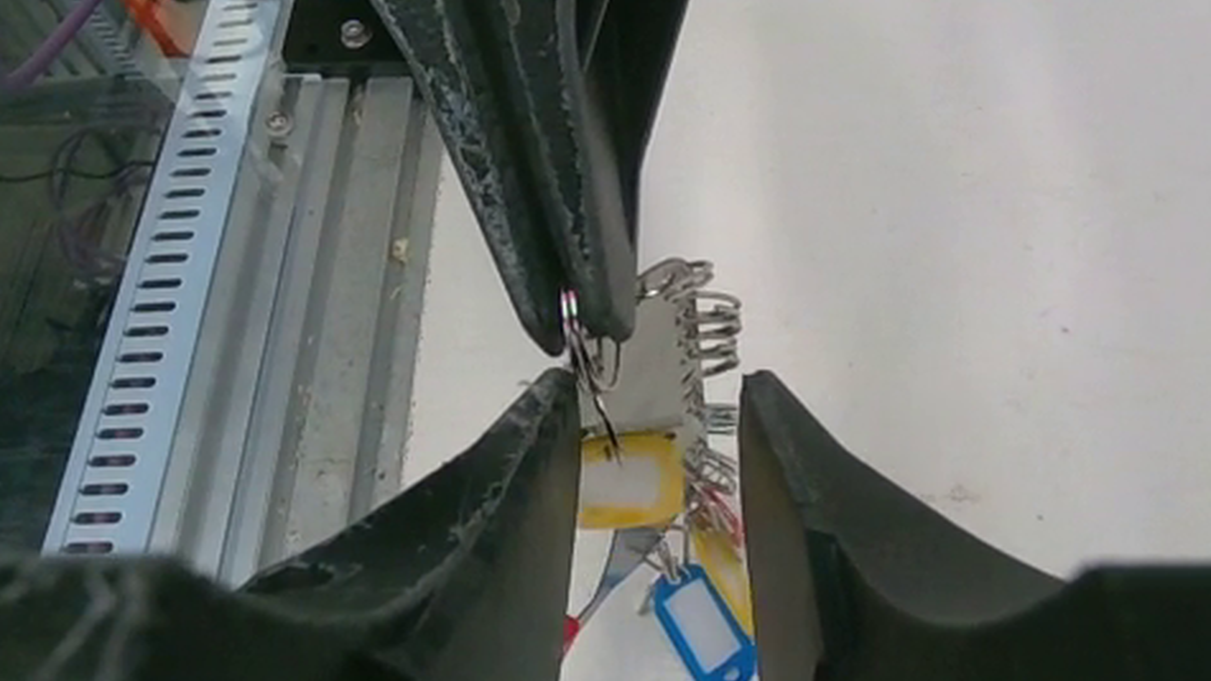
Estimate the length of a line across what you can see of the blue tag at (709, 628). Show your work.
Actual size ≈ 2.2 cm
Endpoints: (675, 649), (732, 615)
Size in the image = √((732 − 675)² + (649 − 615)²) = 66 px
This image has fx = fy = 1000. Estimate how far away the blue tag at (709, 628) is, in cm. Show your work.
Distance = focal length × actual size ÷ size in the image = 1000 × 2.2 ÷ 66 = 33.3 cm
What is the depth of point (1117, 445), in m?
0.363
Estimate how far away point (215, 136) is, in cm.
44.3
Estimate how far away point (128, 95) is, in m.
0.494
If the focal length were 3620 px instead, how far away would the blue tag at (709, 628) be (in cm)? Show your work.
Distance = focal length × actual size ÷ size in the image = 3620 × 2.2 ÷ 66 = 120.7 cm
